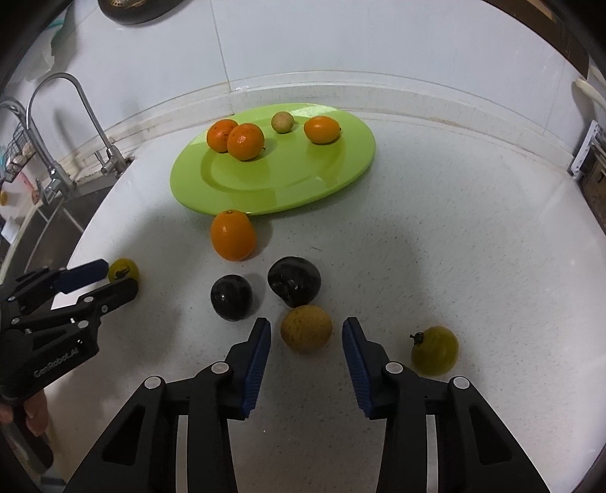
tan-yellow fruit position in the image ... (x=306, y=327)
green plate position in the image ... (x=341, y=171)
camera range to the spot at (x=482, y=178) ... 20 cm
the spot at (x=296, y=200) camera distance ... 16 cm
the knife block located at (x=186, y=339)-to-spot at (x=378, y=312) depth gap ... can't see any knife block
